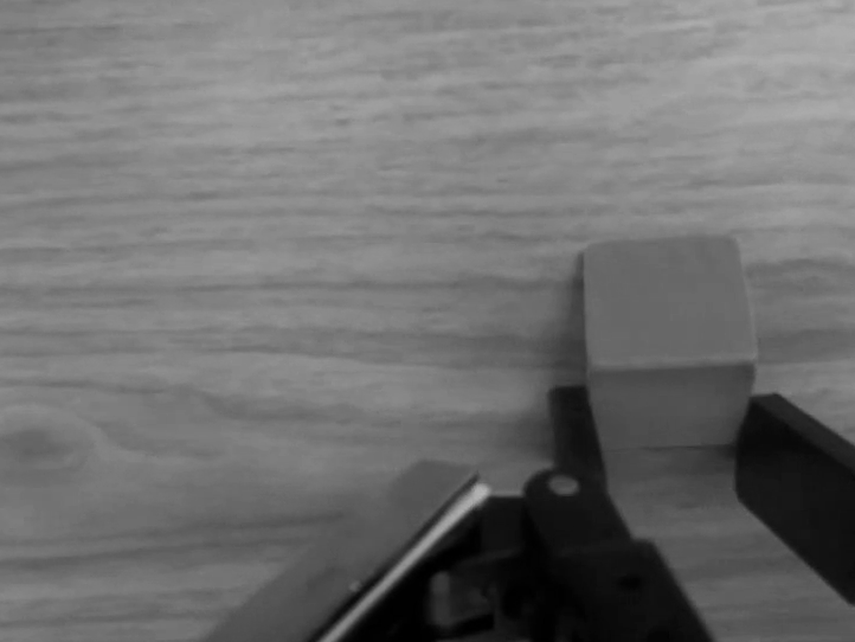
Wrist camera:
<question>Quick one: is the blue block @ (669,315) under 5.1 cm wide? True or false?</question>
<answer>True.</answer>
